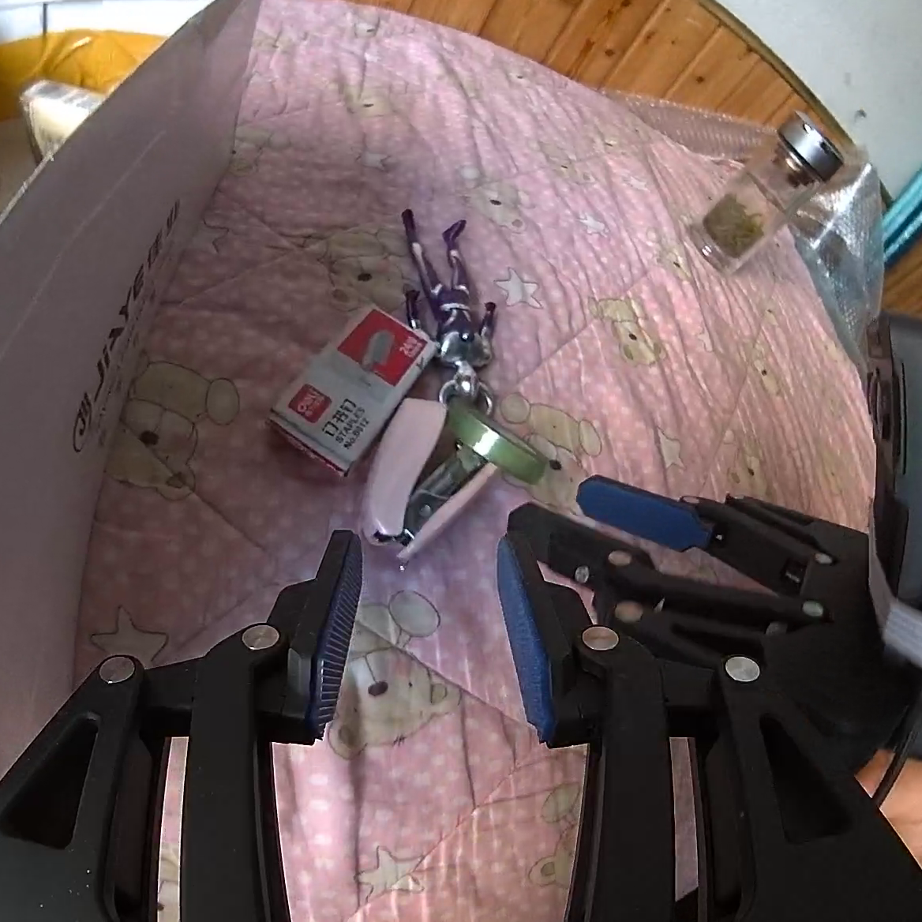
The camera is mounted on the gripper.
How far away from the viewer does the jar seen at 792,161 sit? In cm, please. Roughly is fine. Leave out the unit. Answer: 30
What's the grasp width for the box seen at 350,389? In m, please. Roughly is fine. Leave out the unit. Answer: 0.04
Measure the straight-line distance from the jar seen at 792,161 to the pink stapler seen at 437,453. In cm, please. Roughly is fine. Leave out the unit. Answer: 42
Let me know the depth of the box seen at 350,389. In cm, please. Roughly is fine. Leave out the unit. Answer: 19
